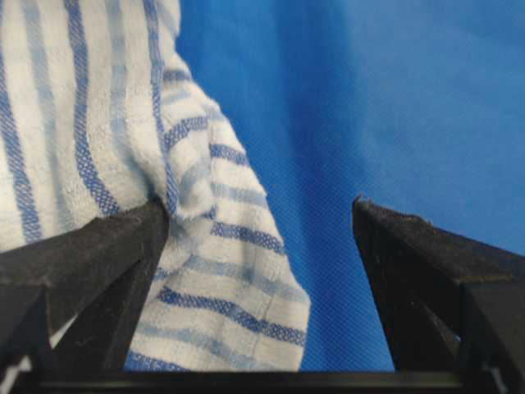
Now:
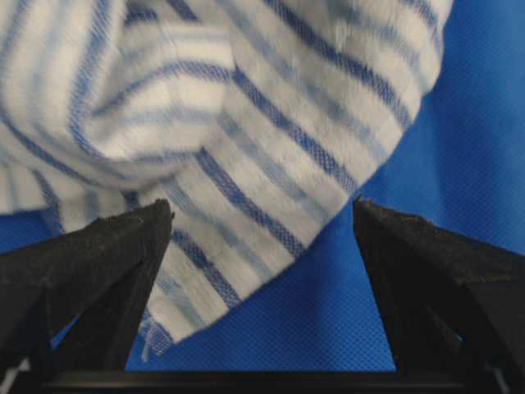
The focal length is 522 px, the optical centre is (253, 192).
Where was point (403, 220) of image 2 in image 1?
on the gripper
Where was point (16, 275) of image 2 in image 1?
on the gripper
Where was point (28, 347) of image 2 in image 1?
on the gripper
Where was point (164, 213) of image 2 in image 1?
on the gripper
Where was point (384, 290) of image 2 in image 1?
on the gripper
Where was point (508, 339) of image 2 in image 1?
on the gripper
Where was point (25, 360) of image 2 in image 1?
on the gripper
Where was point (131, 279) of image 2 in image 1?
on the gripper
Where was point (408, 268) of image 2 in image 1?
on the gripper
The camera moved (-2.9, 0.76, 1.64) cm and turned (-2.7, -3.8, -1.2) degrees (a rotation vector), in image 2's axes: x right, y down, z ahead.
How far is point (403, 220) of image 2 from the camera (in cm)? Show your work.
In image 1: it moves with the camera, so can't triangulate
Estimated depth: about 13.5 cm
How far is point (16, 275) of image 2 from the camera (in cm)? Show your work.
In image 1: it moves with the camera, so can't triangulate
Estimated depth: about 9.7 cm
